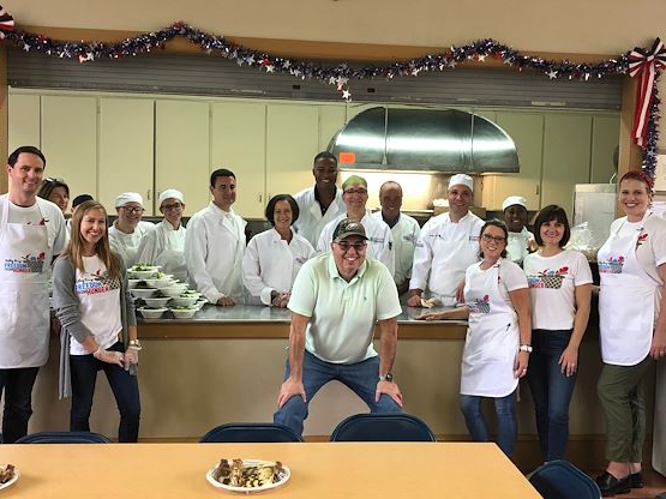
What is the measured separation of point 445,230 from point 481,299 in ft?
3.53

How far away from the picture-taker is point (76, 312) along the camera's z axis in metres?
3.28

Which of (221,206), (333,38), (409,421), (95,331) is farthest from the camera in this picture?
(221,206)

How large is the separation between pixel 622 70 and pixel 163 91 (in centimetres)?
271

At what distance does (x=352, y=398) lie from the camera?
388 centimetres

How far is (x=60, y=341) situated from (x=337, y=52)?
2.19 m

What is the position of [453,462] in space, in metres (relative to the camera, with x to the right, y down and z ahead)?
(0.37, 0.66, 2.09)

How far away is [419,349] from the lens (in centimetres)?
391

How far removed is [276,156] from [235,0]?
3177 mm

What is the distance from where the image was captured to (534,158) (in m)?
7.17

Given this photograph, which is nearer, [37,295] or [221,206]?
[37,295]

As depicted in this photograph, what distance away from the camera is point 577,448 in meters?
4.01

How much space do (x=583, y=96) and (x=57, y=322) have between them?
333cm

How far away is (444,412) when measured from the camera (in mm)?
3924

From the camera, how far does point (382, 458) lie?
212 cm

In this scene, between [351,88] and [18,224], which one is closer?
[18,224]

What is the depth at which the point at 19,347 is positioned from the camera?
3.39 meters

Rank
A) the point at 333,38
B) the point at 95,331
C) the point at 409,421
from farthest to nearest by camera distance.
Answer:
the point at 333,38 → the point at 95,331 → the point at 409,421

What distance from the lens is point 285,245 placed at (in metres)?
4.34

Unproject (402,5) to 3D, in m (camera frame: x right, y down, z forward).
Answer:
(0.41, -1.42, 3.97)

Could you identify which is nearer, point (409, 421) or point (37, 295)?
point (409, 421)

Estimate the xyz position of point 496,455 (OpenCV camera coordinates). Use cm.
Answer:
(52, 66, 216)

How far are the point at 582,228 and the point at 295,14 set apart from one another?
2367 millimetres
